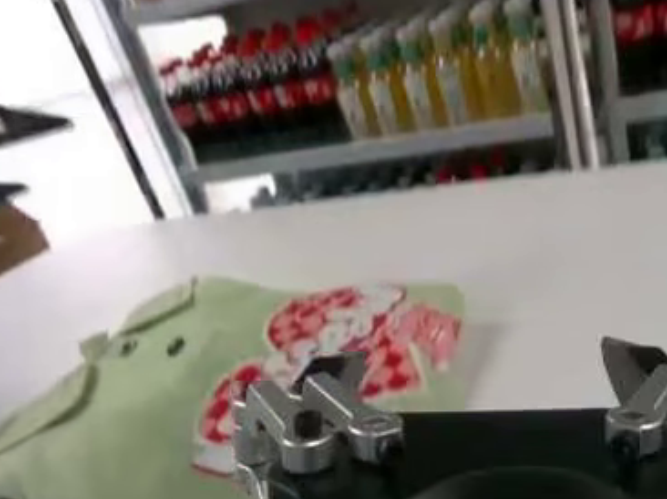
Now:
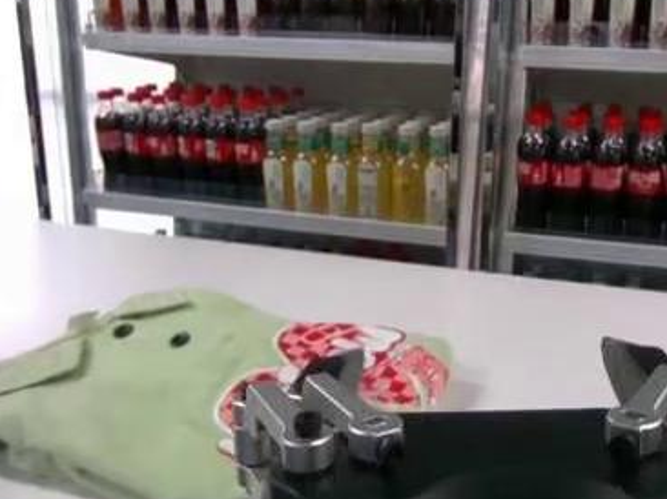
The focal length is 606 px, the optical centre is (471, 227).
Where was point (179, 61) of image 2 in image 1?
[225, 10]
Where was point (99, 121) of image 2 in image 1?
[169, 97]
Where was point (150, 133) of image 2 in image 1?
[219, 97]
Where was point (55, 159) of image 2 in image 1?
[145, 145]
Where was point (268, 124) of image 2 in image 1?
[330, 52]
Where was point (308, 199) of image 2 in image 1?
[393, 121]
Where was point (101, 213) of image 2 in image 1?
[208, 188]
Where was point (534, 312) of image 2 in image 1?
out of view
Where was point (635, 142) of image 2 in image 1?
out of view
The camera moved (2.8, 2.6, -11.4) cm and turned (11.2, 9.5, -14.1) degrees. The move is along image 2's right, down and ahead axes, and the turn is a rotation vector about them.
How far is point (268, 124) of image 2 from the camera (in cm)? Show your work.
Same point in image 1: (330, 52)
Lens distortion: small
Without the rotation = (330, 52) rotated by (-11.2, -9.5, 14.1) degrees = (262, 128)
Disparity in x = 262 - 268 = -6 px, too small to triangulate
Estimated depth ≈ 127.0 cm
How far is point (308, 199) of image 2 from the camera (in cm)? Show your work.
Same point in image 1: (393, 121)
Lens distortion: small
Without the rotation = (393, 121) rotated by (-11.2, -9.5, 14.1) degrees = (305, 210)
Disparity in y = 210 - 199 = 11 px
Pixels from centre = 210 - 227 = -17 px
Depth = (focal length × move down - pixels from centre × move ahead) / disparity = (606 × 2.6 - (-17) × (-11.4)) / 11 = (1575.6 - 193.8) / 11 = 1381.8 / 11 = 125.6 cm
